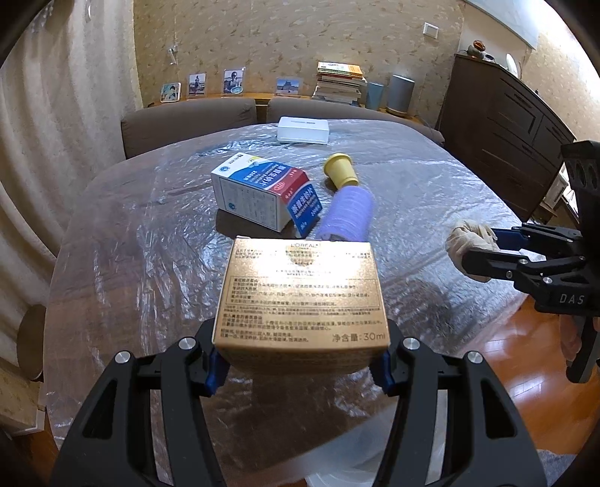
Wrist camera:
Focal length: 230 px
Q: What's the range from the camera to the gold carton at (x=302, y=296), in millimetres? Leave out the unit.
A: 65
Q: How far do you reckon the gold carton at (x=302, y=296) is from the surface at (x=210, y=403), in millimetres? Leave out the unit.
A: 109
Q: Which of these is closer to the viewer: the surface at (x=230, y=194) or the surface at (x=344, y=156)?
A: surface at (x=230, y=194)
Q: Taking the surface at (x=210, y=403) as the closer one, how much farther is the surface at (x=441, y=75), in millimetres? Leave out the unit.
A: 734
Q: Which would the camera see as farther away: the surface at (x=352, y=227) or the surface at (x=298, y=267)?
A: surface at (x=352, y=227)
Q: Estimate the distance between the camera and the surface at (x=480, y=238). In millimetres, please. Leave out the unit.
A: 126
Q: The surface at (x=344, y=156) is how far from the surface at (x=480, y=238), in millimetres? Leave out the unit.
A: 168
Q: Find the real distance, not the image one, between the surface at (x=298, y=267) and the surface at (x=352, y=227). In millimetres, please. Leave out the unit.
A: 110
